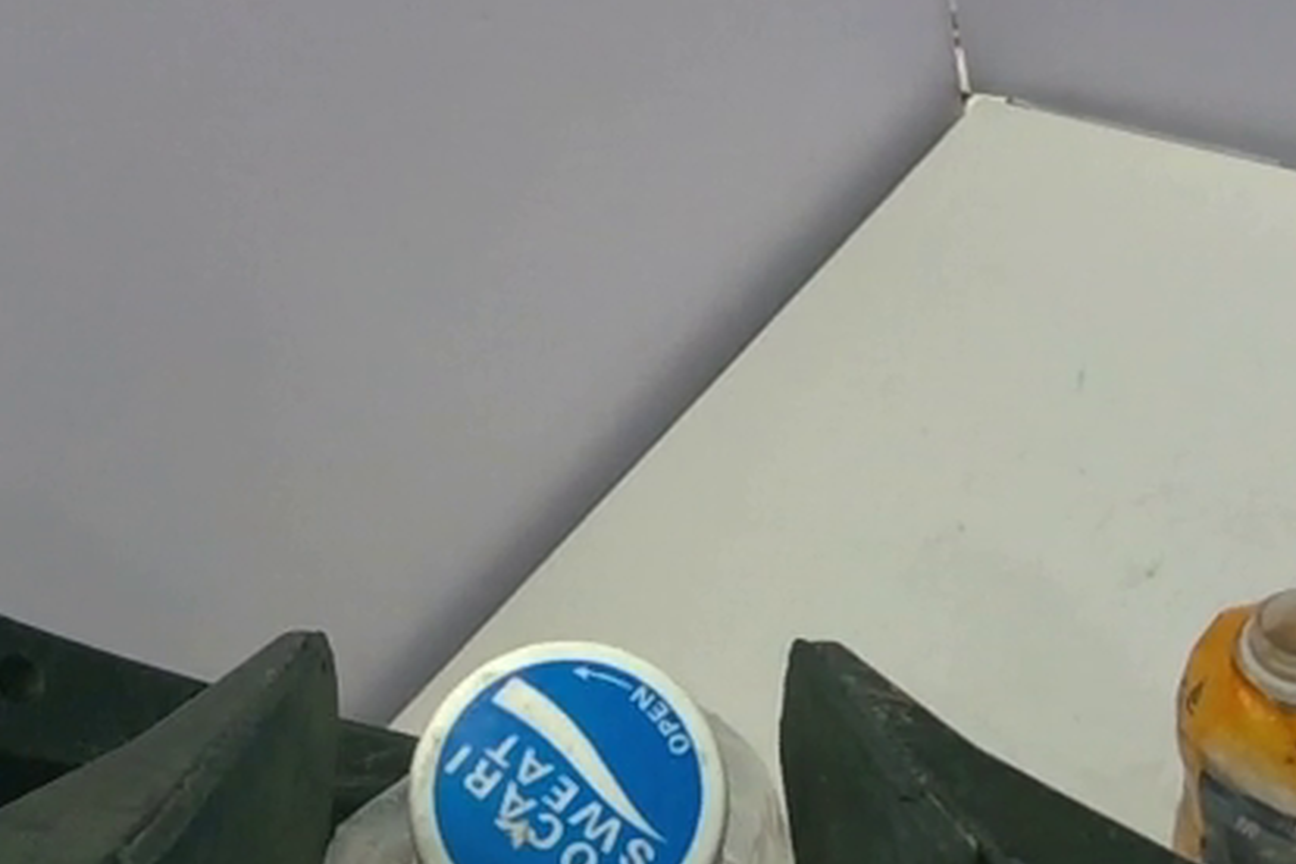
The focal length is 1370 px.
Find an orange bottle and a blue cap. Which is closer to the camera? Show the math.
Orange bottle: pixel (1288, 721), depth ≈ 39.6 cm
Blue cap: pixel (568, 799), depth ≈ 12.1 cm
Compare the depths: 12.1 < 39.6
Answer: blue cap
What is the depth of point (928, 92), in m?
0.894
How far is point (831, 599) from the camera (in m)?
0.708
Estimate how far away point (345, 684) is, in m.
0.733
